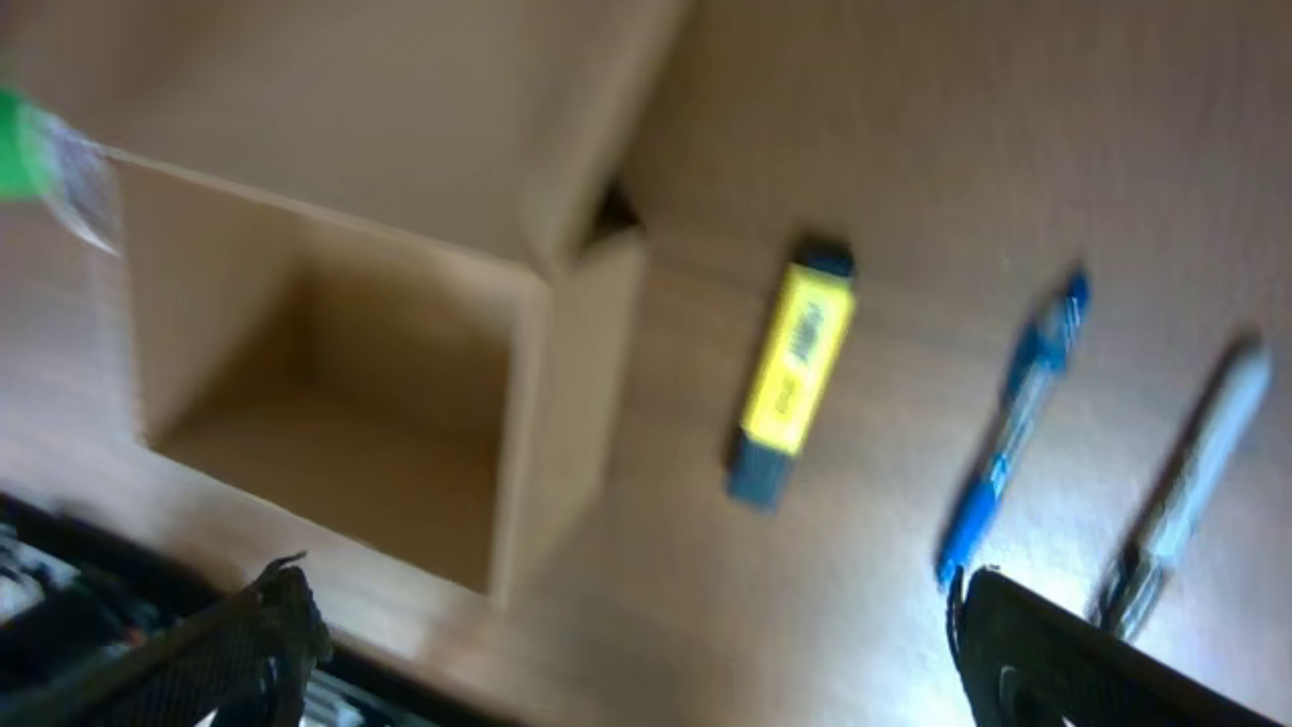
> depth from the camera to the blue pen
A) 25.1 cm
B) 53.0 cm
A
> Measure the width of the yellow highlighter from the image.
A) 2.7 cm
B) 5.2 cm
A
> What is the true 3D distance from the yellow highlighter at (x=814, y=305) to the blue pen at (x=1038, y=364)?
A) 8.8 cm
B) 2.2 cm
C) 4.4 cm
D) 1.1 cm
A
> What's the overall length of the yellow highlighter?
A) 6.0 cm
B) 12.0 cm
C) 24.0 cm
B
